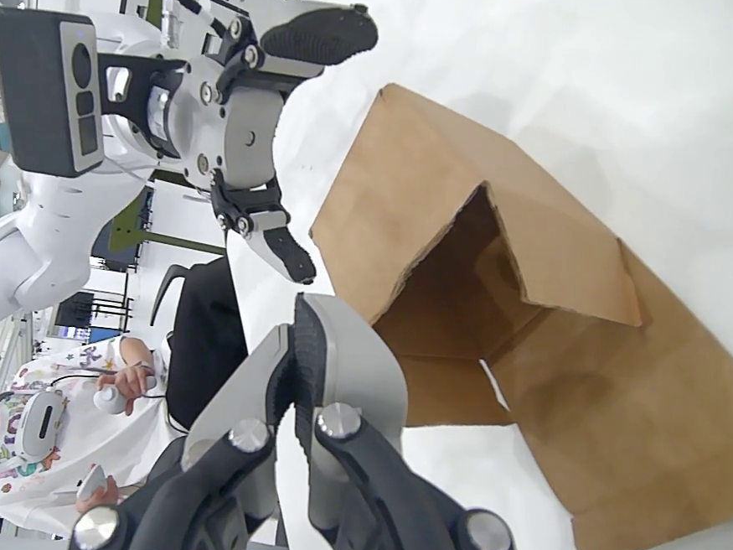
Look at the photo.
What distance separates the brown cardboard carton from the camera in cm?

13.1 centimeters

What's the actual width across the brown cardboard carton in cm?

9.5 centimeters

